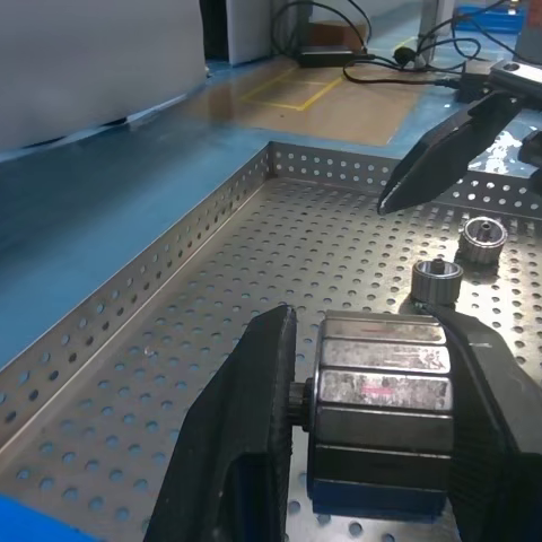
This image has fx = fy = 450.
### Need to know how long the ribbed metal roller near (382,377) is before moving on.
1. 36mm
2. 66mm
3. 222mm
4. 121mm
1

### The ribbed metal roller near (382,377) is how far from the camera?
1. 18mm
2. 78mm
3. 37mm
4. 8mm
2

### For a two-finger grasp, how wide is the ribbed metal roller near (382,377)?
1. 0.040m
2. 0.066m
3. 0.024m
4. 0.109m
3

